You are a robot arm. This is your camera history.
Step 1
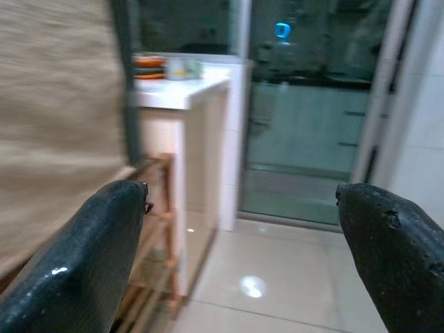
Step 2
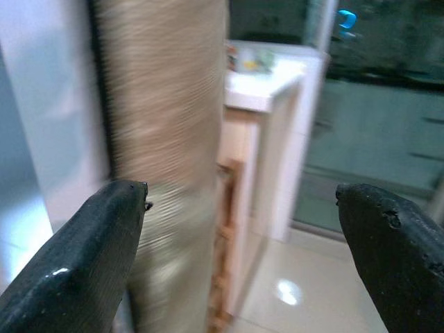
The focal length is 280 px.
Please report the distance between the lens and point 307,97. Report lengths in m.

approximately 1.042 meters

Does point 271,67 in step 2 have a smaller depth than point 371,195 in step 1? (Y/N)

N

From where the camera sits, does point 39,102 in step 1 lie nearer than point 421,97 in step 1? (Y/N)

Y

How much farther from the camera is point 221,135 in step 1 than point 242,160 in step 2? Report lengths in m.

0.412 meters

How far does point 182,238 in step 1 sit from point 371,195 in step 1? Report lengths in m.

approximately 0.846 meters

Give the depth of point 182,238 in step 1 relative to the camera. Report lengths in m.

approximately 0.881 meters

